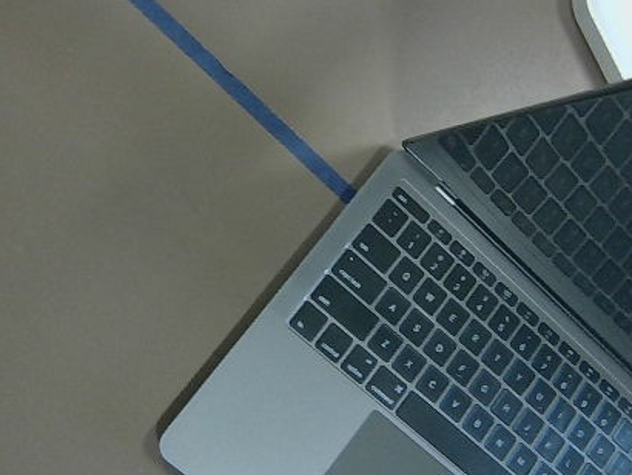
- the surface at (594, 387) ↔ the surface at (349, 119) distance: 22.8 cm.
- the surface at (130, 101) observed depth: 37.4 cm.
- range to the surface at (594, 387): 45.0 cm.
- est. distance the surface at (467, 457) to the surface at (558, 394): 7.1 cm.
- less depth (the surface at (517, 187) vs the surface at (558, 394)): The surface at (517, 187).
